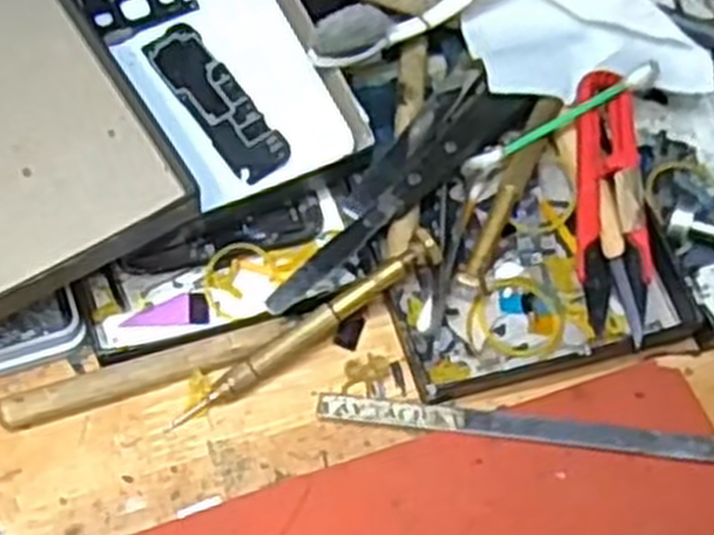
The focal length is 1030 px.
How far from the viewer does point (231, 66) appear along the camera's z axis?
15.29 inches

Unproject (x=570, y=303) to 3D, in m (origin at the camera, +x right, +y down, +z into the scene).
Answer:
(0.073, 0.013, 0.376)

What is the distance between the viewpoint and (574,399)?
14.26 inches

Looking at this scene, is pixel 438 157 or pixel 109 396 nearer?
pixel 109 396

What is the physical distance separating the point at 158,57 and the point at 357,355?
0.441ft

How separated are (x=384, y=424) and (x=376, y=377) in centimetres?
1.9

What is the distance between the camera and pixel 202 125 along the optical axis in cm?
37.6

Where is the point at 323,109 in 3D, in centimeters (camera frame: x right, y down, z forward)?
(-1.3, -5.7, 38.2)

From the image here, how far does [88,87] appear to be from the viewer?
1.126ft

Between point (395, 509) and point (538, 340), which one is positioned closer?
point (395, 509)

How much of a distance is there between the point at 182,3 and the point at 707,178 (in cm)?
20.7

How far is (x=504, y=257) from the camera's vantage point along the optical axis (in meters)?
0.386

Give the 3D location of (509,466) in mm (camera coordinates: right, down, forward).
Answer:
(49, 66, 346)

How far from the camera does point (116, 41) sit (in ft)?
1.266

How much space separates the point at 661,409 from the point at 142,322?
0.180m

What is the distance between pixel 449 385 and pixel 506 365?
0.073 ft

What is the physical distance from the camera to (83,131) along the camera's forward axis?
0.336m

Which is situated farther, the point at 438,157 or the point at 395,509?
the point at 438,157

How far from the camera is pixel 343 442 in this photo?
1.150ft

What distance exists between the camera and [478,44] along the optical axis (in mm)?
409

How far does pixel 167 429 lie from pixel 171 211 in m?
0.078
